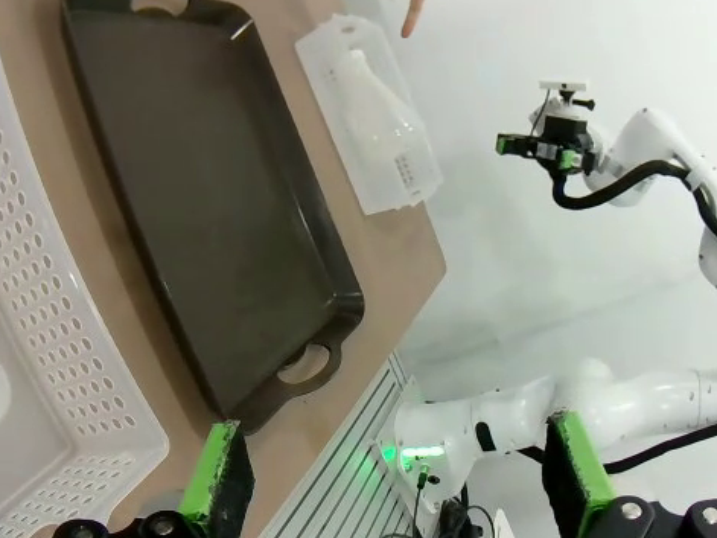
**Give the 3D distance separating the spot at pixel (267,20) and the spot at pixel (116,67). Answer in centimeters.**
32.5 cm

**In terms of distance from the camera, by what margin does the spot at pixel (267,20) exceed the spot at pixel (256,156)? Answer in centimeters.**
11.3 cm

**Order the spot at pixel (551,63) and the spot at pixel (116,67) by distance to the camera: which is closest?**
the spot at pixel (116,67)

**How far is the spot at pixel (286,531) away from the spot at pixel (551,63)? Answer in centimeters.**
139.2 cm

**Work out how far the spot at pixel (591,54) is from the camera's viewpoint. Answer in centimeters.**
141.1 cm

